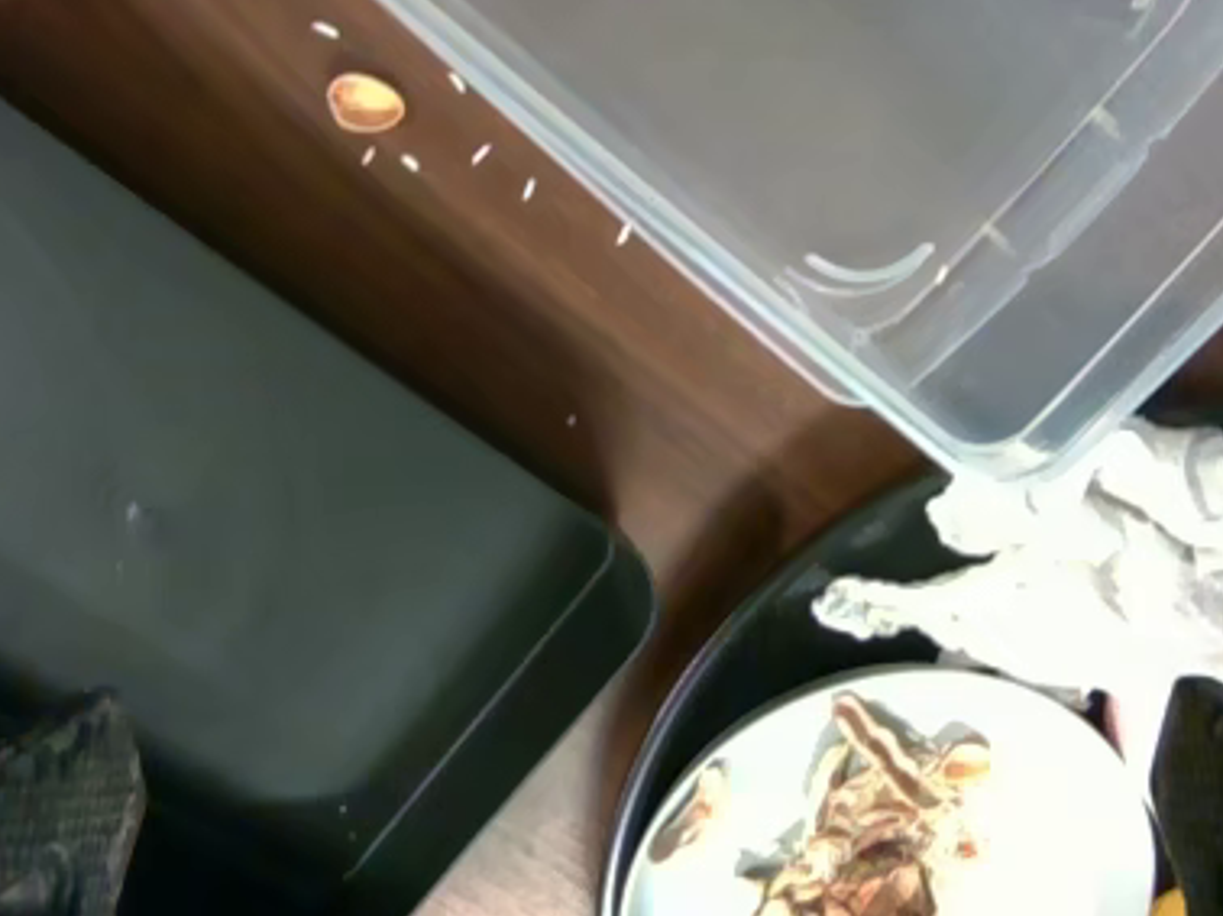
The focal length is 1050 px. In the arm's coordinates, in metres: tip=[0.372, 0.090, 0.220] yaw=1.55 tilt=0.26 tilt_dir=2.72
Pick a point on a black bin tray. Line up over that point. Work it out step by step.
Black bin tray: pixel (108, 496)
Going straight down, the gripper lands at: (577, 316)
Offset right in the picture ~ -0.142 m
Offset up in the picture ~ -0.054 m
Picture right, in the arm's axes = (cos(yaw), sin(yaw)) = (cos(1.55), sin(1.55)) = (0.021, 1.000)
Picture up, in the arm's axes = (-sin(yaw), cos(yaw)) = (-1.000, 0.021)
Move = offset right * picture right + offset up * picture up = -0.142 * (0.021, 1.000) + (-0.054) * (-1.000, 0.021) = (0.051, -0.143) m
Target = tip + move = (0.372, 0.090) + (0.051, -0.143) = (0.423, -0.053) m
Length of the move = sqrt(0.051**2 + (-0.143)**2) = 0.152 m
Lined up before moving (within 0.02 m)? 0.152 >= 0.02, so no
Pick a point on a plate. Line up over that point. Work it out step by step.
Plate: pixel (1043, 768)
Going straight down, the gripper lands at: (577, 316)
Offset right in the picture ~ 0.157 m
Offset up in the picture ~ -0.157 m
Picture right, in the arm's axes = (cos(yaw), sin(yaw)) = (cos(1.55), sin(1.55)) = (0.021, 1.000)
Picture up, in the arm's axes = (-sin(yaw), cos(yaw)) = (-1.000, 0.021)
Move = offset right * picture right + offset up * picture up = 0.157 * (0.021, 1.000) + (-0.157) * (-1.000, 0.021) = (0.160, 0.154) m
Target = tip + move = (0.372, 0.090) + (0.160, 0.154) = (0.532, 0.244) m
Length of the move = sqrt(0.160**2 + 0.154**2) = 0.222 m
Lined up before moving (within 0.02 m)? 0.222 >= 0.02, so no
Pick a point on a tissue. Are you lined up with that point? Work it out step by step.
Tissue: pixel (1205, 561)
Going straight down, the gripper lands at: (577, 316)
Offset right in the picture ~ 0.187 m
Offset up in the picture ~ -0.070 m
Picture right, in the arm's axes = (cos(yaw), sin(yaw)) = (cos(1.55), sin(1.55)) = (0.021, 1.000)
Picture up, in the arm's axes = (-sin(yaw), cos(yaw)) = (-1.000, 0.021)
Move = offset right * picture right + offset up * picture up = 0.187 * (0.021, 1.000) + (-0.070) * (-1.000, 0.021) = (0.074, 0.186) m
Target = tip + move = (0.372, 0.090) + (0.074, 0.186) = (0.446, 0.276) m
Length of the move = sqrt(0.074**2 + 0.186**2) = 0.200 m
Lined up (within 0.02 m)? 0.200 >= 0.02, so no
